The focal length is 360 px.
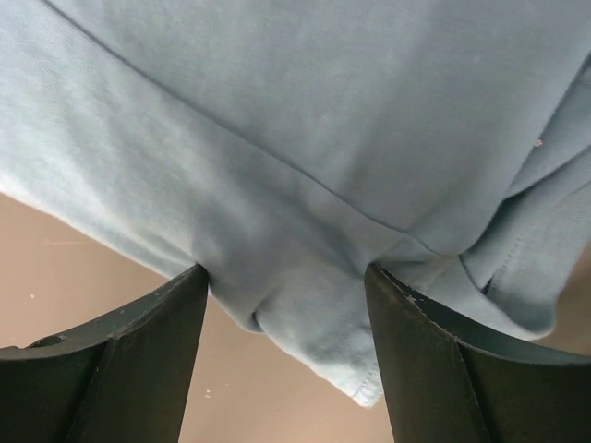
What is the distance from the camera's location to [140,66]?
0.12 metres

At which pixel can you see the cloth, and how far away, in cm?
(305, 138), 12.2 cm

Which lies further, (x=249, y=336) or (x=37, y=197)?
(x=249, y=336)

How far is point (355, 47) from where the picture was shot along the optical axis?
107 mm

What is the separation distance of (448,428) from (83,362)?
2.80 inches

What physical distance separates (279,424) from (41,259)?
157 millimetres

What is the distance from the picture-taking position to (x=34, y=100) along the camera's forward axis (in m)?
0.12

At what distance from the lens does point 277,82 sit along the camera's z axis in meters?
0.11

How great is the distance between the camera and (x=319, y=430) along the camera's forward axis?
209mm

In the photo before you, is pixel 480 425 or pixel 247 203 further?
pixel 247 203

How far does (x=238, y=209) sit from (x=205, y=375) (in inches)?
4.48

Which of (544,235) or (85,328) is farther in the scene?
(544,235)

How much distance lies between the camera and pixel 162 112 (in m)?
0.12

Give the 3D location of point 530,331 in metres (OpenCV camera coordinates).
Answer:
(0.091, 0.042, 0.139)

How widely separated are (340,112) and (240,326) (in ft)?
0.35

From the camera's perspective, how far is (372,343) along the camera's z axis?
0.520ft

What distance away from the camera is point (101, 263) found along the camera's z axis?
0.17 meters

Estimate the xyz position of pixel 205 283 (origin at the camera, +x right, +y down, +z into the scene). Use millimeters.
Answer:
(-35, 23, 142)
